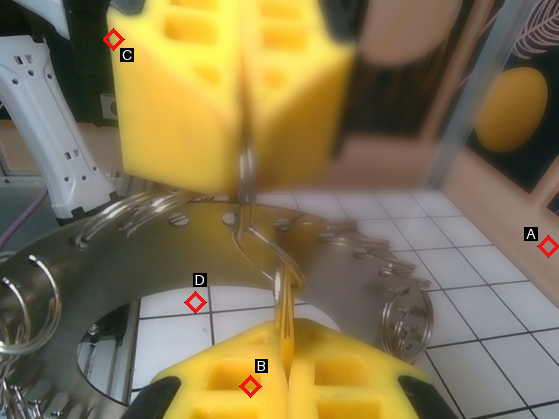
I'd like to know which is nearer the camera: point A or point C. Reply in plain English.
The nearer to the camera, of point A and point C, is point C.
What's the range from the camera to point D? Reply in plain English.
In camera coordinates, point D has a depth of 512 millimetres.
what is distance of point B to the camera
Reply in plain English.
Point B lies at roughly 73 millimetres from the camera.
